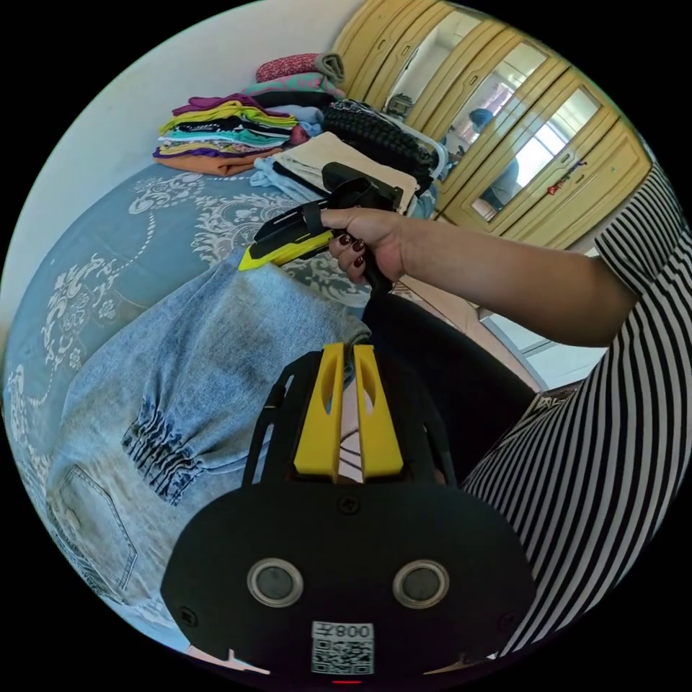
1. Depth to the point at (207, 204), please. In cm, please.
Around 40.9 cm.
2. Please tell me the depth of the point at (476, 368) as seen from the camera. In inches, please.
About 13.2 in from the camera.
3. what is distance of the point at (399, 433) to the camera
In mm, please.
It's roughly 72 mm from the lens.
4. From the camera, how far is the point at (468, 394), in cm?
Approximately 32.7 cm.
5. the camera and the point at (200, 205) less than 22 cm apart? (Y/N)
N
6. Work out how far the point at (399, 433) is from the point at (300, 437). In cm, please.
My estimate is 3.8 cm.
